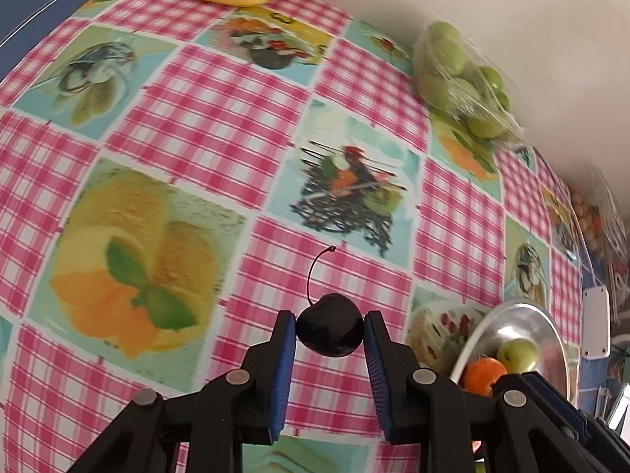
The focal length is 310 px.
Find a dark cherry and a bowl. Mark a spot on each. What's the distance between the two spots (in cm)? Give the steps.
Dark cherry: at (329, 327), depth ≈ 11.9 cm
Bowl: at (516, 318), depth ≈ 24.8 cm
Difference in the image plane ≈ 18.8 cm
Depth difference = 24.8 - 11.9 = 12.9 cm
Total distance = sqrt(difference in the image plane^2 + depth difference^2) = sqrt(18.8^2 + 12.9^2) = 22.8 cm
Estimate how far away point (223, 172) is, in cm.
19.4
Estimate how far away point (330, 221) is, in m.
0.216
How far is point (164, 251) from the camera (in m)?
0.164
